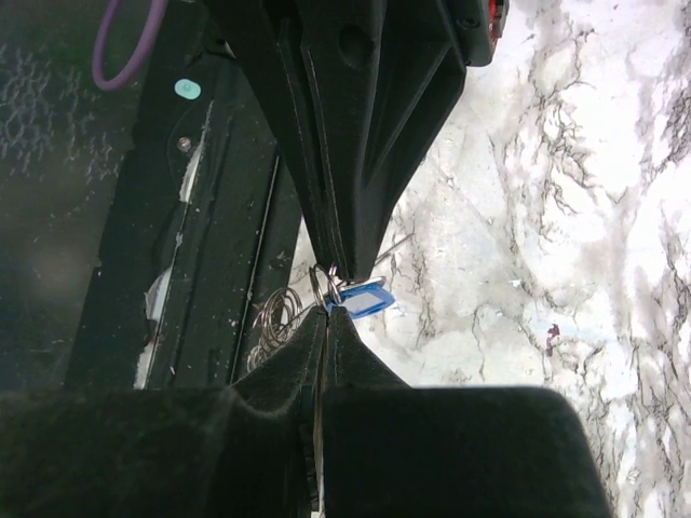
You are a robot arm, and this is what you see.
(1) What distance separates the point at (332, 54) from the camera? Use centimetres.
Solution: About 9.5 centimetres.
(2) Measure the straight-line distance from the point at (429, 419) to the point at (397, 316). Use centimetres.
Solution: About 29.9 centimetres.
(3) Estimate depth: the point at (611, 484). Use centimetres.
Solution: About 30.3 centimetres.
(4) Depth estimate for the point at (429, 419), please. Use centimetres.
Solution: About 3.1 centimetres.
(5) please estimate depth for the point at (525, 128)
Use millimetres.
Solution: About 353 millimetres.
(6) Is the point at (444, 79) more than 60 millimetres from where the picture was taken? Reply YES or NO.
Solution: YES.
